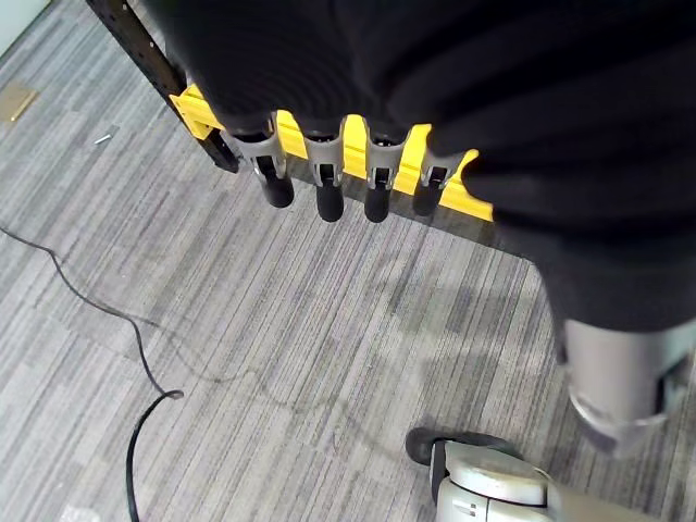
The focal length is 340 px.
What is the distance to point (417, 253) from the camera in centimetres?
69.7

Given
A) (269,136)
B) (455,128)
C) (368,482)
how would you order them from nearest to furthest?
(455,128)
(269,136)
(368,482)

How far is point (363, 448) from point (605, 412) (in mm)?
596

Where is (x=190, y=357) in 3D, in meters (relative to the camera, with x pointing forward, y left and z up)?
(0.679, 0.336, -0.162)

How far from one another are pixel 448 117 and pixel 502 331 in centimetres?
65.1

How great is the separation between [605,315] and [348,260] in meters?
0.643

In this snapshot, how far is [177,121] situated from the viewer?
84.6cm

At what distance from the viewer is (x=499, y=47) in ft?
0.157

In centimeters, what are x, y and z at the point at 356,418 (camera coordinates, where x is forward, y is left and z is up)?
(62.3, 0.0, -26.3)

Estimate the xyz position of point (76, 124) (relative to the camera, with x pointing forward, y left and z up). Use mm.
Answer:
(870, 731, 400)

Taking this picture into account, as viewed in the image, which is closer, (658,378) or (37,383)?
(658,378)

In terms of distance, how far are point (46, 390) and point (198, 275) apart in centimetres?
39.0

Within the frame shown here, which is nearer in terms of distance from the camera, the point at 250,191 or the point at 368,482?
the point at 368,482

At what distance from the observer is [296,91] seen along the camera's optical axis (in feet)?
0.241

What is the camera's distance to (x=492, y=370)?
2.048 ft

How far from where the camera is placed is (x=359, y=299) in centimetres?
68.1

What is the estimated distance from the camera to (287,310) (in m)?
0.687

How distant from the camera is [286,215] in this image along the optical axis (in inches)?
29.40

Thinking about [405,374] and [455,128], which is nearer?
[455,128]

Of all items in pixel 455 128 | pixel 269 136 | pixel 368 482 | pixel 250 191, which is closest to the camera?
pixel 455 128

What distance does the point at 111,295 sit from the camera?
28.79 inches

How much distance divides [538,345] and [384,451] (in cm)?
34.8

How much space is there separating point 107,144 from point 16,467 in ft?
2.453
